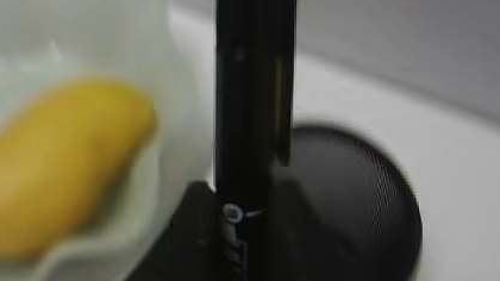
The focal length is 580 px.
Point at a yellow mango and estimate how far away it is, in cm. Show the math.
Location: (36, 185)
Opposite edges: (7, 125), (95, 213)
Apparent span = sqrt((95 - 7)^2 + (213 - 125)^2) = 124 px
Physical span: about 7.0 cm
Distance = focal length * physical span / apparent span = 580 * 7.0 / 124 = 32.7 cm
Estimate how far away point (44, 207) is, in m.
0.296
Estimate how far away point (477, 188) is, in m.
0.348
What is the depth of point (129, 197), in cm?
34.2
